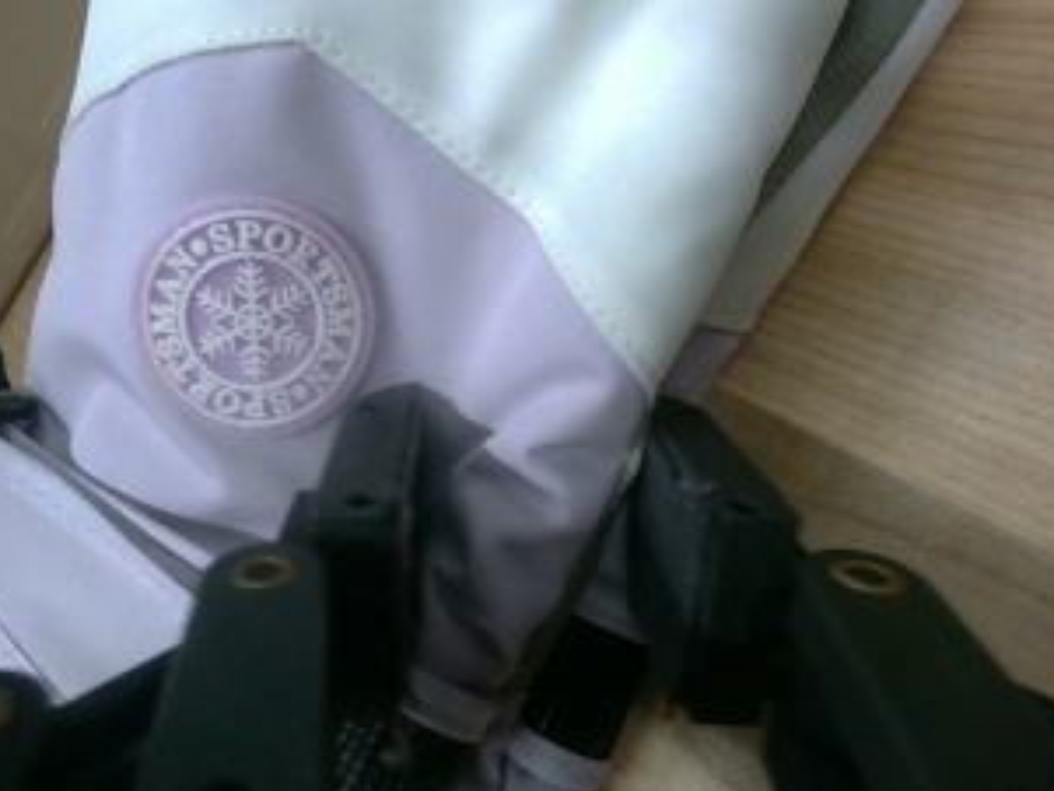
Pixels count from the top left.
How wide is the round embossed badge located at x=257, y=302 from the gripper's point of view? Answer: 0.029 m
